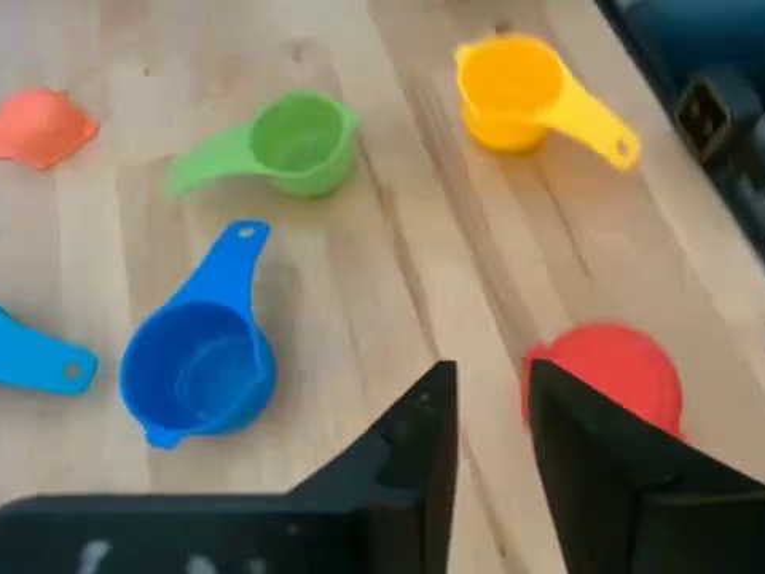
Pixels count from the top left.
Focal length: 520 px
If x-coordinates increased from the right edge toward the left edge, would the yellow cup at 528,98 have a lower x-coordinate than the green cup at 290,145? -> yes
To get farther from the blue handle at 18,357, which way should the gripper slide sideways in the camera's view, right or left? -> right
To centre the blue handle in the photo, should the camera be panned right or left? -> left
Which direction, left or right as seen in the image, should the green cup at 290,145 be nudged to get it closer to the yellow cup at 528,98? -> right
